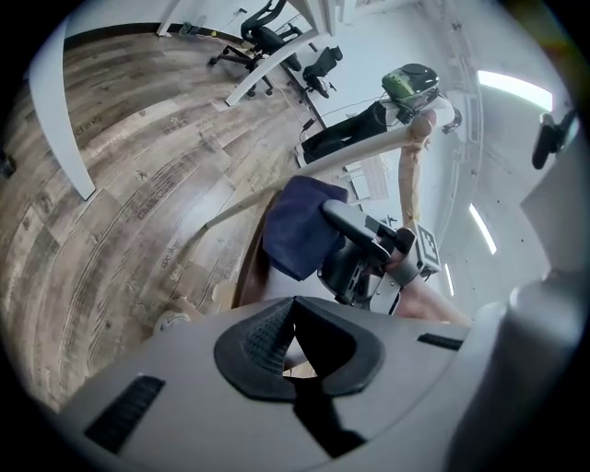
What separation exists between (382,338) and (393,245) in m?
0.137

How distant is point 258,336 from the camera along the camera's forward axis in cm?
6.5

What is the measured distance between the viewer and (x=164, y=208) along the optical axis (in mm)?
384

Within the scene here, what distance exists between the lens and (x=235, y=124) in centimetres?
70.3

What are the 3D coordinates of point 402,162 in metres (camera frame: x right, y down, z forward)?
(0.214, -0.134, 0.211)

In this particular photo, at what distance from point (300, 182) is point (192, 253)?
477 millimetres

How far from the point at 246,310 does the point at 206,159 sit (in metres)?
0.699

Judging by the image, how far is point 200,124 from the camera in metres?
0.517

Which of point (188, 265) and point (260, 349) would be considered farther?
point (188, 265)

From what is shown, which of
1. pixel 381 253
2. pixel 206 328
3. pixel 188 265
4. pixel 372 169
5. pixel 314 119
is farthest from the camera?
pixel 314 119

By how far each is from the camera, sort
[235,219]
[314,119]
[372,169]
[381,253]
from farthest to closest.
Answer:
[314,119], [372,169], [235,219], [381,253]

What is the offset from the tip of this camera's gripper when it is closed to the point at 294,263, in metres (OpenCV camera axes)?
(-0.005, -0.017, 0.052)

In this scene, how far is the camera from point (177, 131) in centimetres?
42.3

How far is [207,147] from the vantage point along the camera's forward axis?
0.547 m

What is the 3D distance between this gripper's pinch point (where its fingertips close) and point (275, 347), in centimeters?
4.5

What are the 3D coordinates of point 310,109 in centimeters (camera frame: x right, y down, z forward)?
(36.8, -247.6, 225.7)

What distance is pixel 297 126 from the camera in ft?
4.843

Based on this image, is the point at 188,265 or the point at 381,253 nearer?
the point at 381,253

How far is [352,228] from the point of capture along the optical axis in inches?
6.20

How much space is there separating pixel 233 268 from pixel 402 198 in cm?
65.4

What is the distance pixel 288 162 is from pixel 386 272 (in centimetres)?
117.7

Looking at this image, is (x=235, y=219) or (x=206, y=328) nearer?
(x=206, y=328)

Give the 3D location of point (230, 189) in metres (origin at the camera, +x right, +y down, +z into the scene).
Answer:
(-0.295, -0.207, 0.630)

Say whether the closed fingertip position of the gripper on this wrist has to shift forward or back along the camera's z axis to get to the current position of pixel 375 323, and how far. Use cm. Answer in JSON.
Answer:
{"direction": "back", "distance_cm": 4.7}

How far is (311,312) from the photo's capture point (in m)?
0.083

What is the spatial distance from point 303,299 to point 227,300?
0.136 metres

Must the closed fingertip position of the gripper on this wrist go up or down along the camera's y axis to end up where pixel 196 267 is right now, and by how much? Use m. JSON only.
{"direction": "down", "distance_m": 0.079}
